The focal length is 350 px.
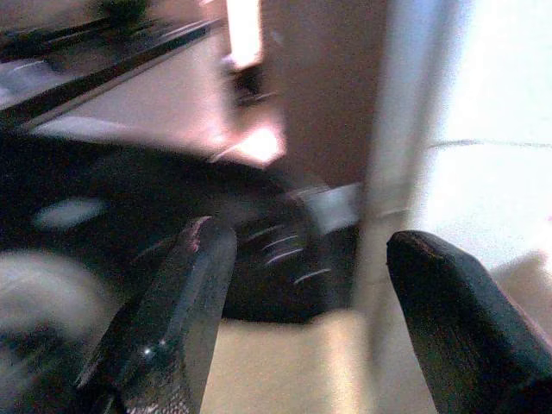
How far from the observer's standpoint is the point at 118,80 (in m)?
0.85

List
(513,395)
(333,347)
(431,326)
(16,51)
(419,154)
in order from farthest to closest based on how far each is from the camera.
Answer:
1. (16,51)
2. (419,154)
3. (333,347)
4. (431,326)
5. (513,395)

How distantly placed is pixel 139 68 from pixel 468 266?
0.99 meters

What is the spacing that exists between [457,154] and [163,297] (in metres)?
0.34

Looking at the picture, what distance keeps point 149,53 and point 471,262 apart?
40.51 inches

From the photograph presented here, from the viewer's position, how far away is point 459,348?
0.216 feet

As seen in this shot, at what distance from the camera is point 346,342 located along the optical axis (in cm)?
21.6

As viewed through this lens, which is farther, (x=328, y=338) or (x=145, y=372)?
(x=328, y=338)

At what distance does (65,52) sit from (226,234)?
100.0cm

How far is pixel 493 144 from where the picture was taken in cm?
32.4

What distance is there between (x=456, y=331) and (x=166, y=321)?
0.178ft

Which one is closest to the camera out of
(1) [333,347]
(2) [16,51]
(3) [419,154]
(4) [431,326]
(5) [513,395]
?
(5) [513,395]

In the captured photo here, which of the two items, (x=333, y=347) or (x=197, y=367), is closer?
(x=197, y=367)

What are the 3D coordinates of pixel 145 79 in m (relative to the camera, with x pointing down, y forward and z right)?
(-0.335, 0.910, -0.348)

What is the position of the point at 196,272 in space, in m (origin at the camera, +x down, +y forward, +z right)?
(0.013, 0.070, -0.016)

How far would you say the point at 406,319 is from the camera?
0.298 feet

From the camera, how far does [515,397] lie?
55 mm

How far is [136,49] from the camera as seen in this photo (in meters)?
0.92

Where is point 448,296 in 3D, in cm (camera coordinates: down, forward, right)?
(1.8, 7.0, 3.4)

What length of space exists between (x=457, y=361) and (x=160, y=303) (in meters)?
0.06

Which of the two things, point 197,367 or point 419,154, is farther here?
point 419,154

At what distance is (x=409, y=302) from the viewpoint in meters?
0.09

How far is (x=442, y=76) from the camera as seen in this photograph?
28.8cm
